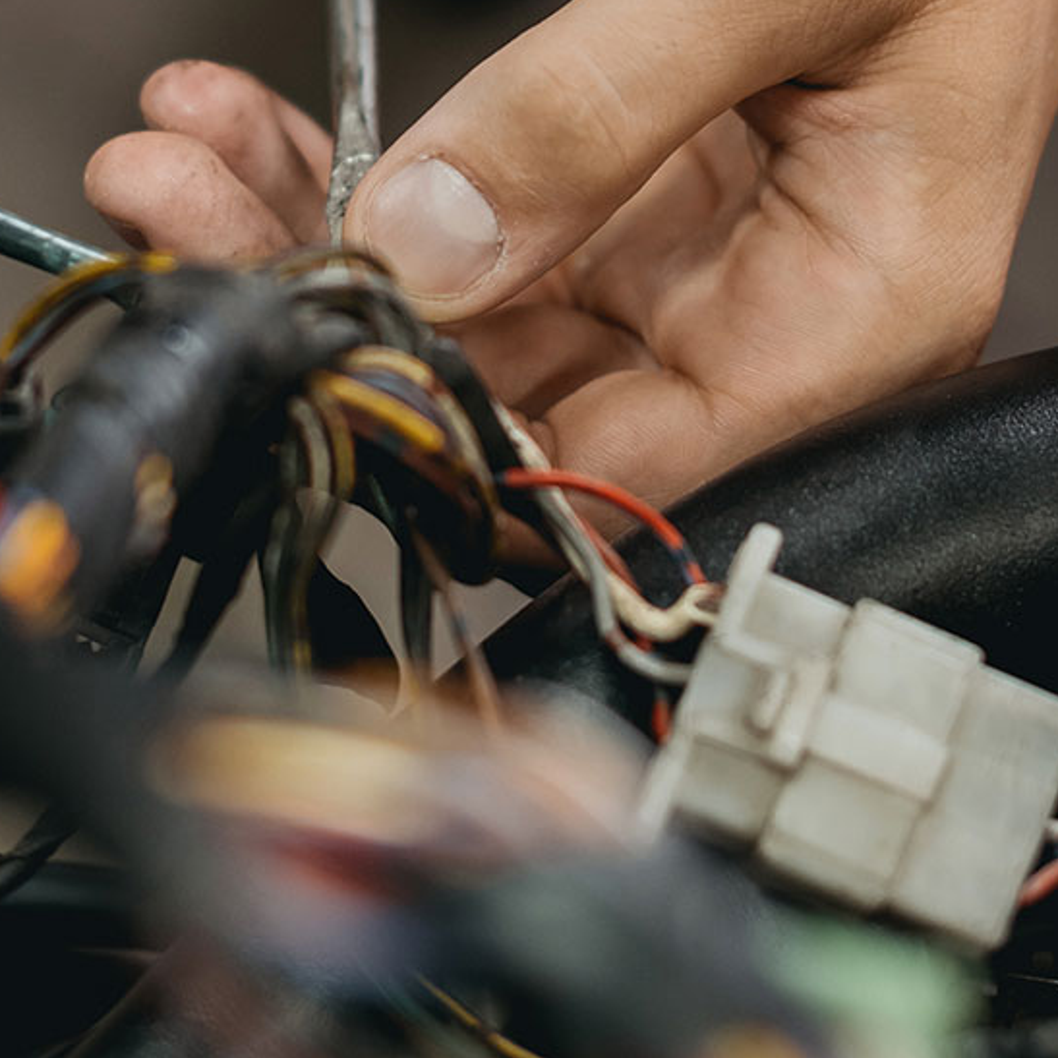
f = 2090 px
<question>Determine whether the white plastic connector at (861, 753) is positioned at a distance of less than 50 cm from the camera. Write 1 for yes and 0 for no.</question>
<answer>1</answer>
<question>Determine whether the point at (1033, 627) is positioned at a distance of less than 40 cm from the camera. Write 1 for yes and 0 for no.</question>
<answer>1</answer>
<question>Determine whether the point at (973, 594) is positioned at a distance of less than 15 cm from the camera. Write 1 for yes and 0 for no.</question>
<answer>0</answer>
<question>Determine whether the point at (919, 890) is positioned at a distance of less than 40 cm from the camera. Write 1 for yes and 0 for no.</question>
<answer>1</answer>
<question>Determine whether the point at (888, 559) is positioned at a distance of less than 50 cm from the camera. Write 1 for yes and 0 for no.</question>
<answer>1</answer>
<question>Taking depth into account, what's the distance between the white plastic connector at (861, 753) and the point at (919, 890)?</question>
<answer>about 1.7 cm</answer>
